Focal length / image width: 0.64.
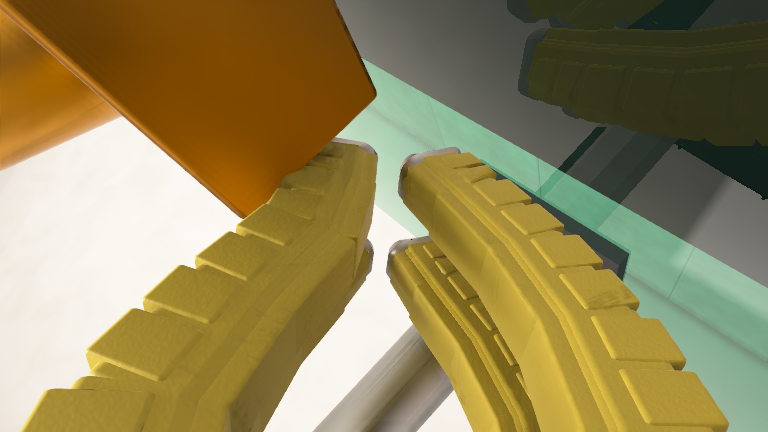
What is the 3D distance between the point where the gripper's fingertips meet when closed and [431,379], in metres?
0.06

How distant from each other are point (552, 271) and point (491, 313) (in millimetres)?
16

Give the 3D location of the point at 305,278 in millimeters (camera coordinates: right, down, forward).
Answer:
(-14, 11, 89)

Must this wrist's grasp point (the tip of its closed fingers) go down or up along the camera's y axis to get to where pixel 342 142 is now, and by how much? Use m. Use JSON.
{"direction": "up", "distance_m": 0.019}

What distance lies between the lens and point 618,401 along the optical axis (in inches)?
2.89

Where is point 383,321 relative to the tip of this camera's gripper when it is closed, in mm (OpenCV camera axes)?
(-3, 484, 2121)

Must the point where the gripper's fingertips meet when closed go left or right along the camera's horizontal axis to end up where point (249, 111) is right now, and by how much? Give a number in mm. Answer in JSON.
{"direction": "left", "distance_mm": 27}

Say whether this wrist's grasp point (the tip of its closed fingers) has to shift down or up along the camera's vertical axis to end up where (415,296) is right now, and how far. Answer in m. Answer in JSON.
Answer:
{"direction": "down", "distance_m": 0.023}

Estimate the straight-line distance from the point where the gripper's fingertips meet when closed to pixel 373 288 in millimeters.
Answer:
2245

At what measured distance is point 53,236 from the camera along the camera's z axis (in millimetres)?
3266

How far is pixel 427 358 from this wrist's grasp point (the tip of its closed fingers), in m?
0.05

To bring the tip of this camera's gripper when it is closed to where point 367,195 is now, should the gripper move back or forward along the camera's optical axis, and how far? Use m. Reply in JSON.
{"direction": "back", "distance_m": 0.033}

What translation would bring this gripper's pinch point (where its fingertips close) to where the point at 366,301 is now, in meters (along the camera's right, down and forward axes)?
(-0.083, 0.405, 2.196)

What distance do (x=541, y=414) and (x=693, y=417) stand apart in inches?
0.87

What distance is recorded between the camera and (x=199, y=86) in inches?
3.49

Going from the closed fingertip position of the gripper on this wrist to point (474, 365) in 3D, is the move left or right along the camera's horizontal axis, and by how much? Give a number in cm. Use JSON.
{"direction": "right", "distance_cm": 2.1}

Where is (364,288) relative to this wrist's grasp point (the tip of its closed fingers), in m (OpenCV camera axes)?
(-0.094, 0.349, 2.232)

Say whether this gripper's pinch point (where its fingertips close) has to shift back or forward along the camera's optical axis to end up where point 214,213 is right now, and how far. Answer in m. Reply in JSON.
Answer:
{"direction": "forward", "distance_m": 2.773}

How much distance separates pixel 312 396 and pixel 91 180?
2352mm

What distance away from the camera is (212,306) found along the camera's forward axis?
0.08m
